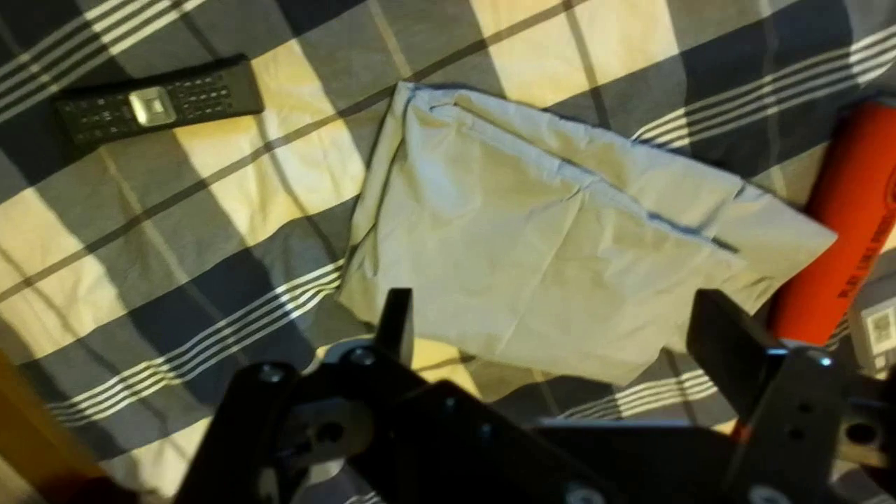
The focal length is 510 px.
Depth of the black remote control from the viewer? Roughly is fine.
48 centimetres
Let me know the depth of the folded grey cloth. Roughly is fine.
55 centimetres
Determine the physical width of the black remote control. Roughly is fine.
5 centimetres
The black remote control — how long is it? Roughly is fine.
19 centimetres
